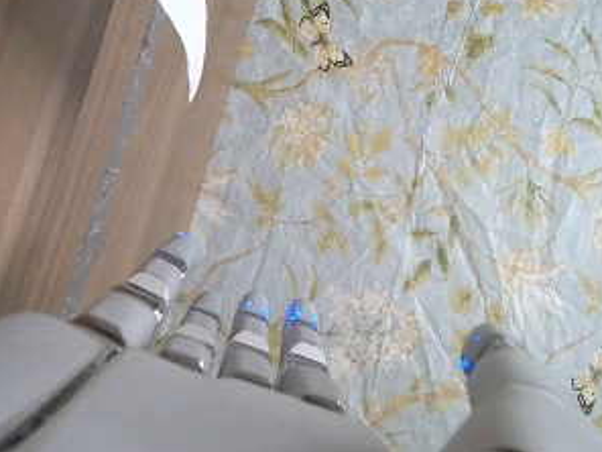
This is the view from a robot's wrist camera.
The distance from the camera to the spot at pixel [163, 17] is 30.0 cm.
The distance from the camera to the spot at pixel [293, 284] is 53.3 cm.
The distance from the camera to the spot at pixel [66, 27] is 19.5 cm.
The distance from the camera to the spot at pixel [483, 23] is 63.0 cm.
